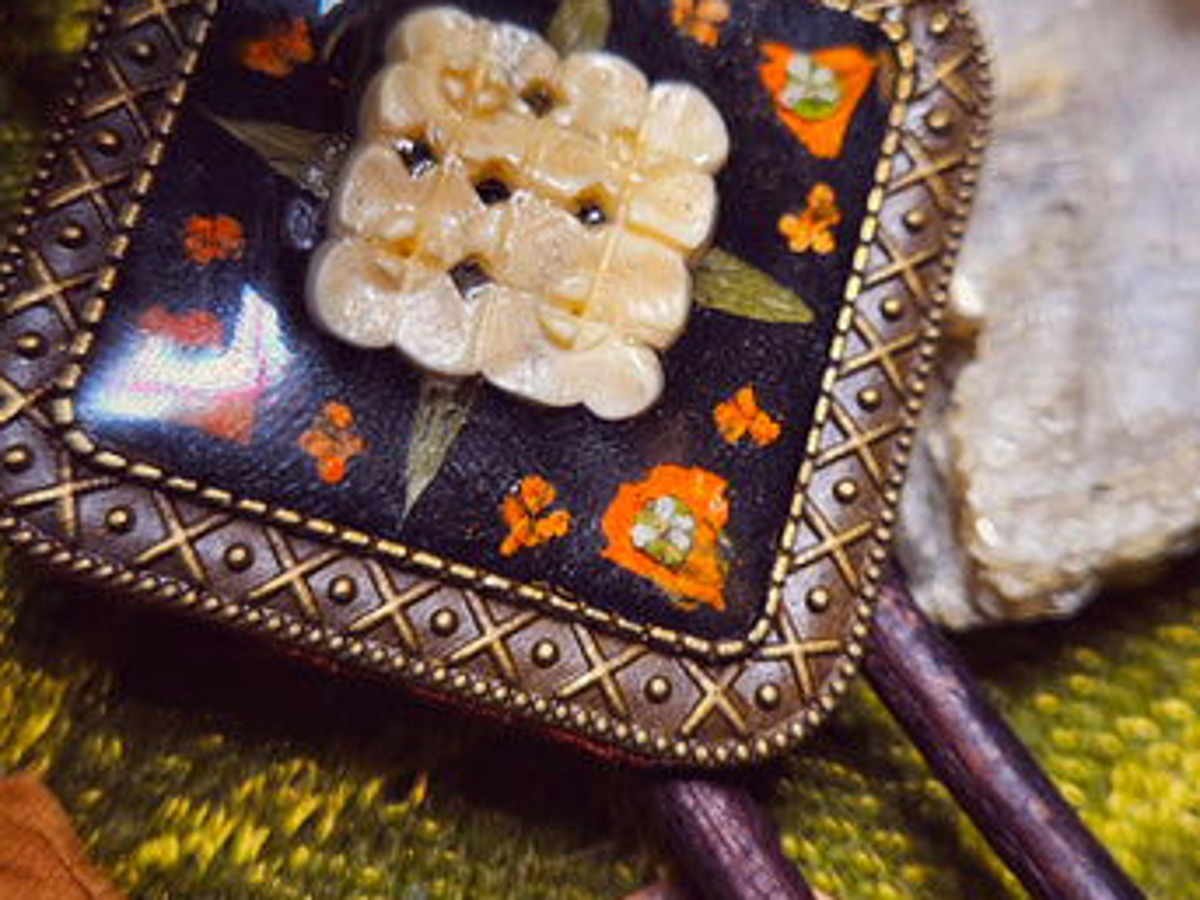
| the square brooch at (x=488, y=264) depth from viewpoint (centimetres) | 8 |
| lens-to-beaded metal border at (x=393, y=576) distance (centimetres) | 8 |
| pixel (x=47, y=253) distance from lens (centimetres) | 8 |
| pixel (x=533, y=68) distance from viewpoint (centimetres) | 8 |
